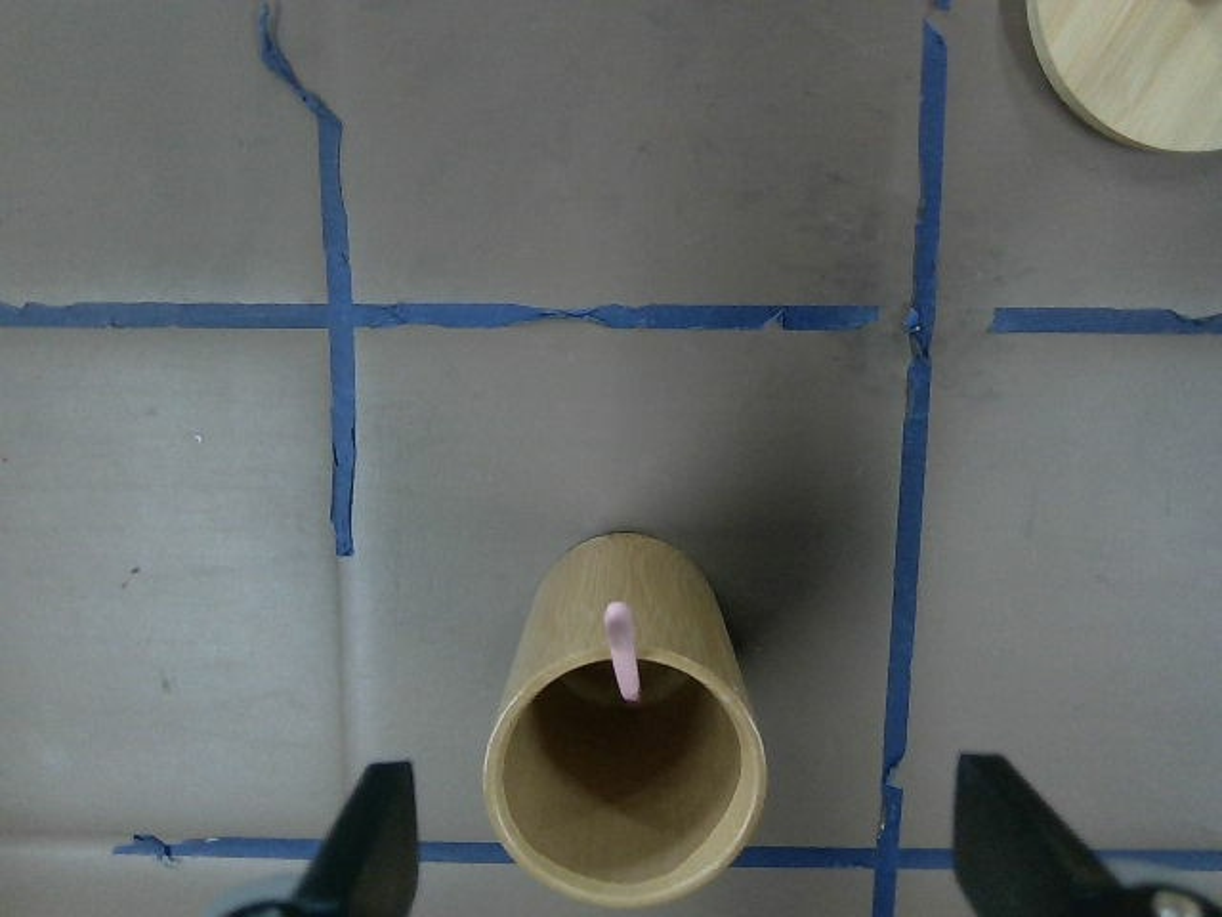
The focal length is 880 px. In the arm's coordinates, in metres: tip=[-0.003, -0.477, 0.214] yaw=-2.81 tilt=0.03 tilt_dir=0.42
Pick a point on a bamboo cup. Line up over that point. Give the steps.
Bamboo cup: pixel (621, 803)
Where the gripper would land: (664, 613)
Offset right in the image: about -0.015 m
Offset up in the image: about -0.075 m
Image right, in the arm's axes = (cos(yaw), sin(yaw)) = (cos(-2.81), sin(-2.81)) = (-0.946, -0.326)
Image up, in the arm's axes = (-sin(yaw), cos(yaw)) = (0.326, -0.946)
Move = offset right * image right + offset up * image up = -0.015 * (-0.946, -0.326) + (-0.075) * (0.326, -0.946) = (-0.010, 0.076) m
Target = tip + move = (-0.003, -0.477) + (-0.010, 0.076) = (-0.013, -0.401) m
Length of the move = sqrt((-0.010)^2 + 0.076^2) = 0.077 m
Already lined up (within 0.02 m)? 0.077 >= 0.02, so no
